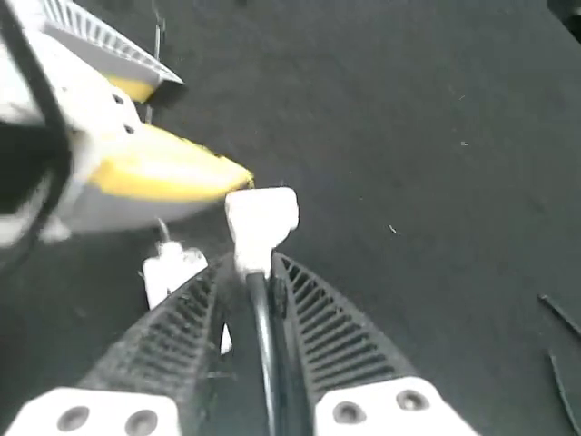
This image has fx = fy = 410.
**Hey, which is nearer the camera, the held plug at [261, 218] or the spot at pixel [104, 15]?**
held plug at [261, 218]

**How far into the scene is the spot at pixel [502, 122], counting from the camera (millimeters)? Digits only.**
288

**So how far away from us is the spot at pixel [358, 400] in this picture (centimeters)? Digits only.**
7.5

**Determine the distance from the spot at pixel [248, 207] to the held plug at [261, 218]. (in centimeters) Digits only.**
0.5

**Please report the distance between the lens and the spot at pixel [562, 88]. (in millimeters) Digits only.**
315

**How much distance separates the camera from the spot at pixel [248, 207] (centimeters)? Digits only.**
12.6

